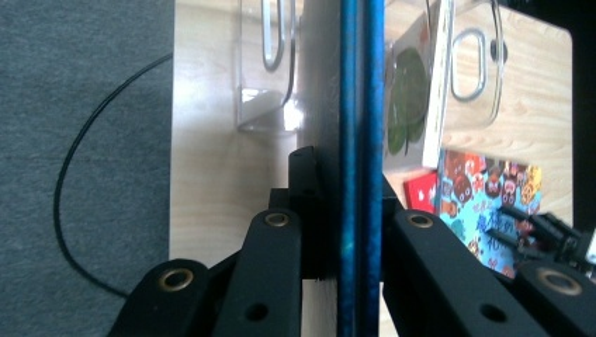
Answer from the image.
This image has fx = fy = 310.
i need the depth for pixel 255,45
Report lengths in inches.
Close to 13.9 in.
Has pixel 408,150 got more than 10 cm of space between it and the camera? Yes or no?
Yes
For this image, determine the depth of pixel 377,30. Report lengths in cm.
It's about 6.3 cm away.
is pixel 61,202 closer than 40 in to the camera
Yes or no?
Yes
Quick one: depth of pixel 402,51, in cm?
Estimated at 38.0 cm.
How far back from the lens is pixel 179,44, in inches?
Around 12.5 in.
